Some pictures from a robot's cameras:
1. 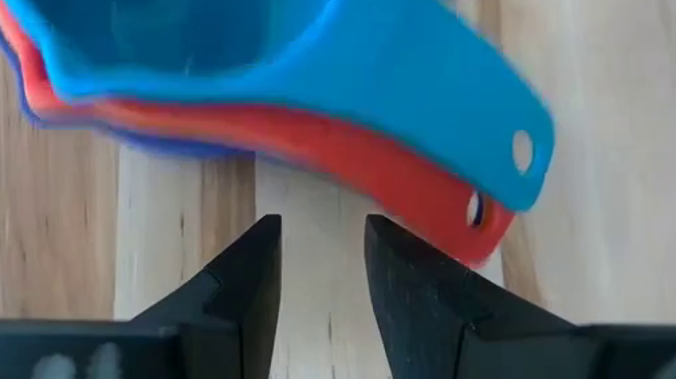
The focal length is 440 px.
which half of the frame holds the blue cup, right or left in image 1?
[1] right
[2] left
2
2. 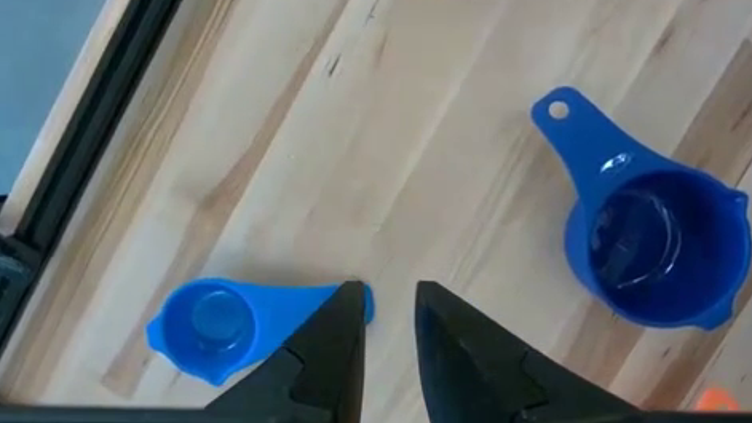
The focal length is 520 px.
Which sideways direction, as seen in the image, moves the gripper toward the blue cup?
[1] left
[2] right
2
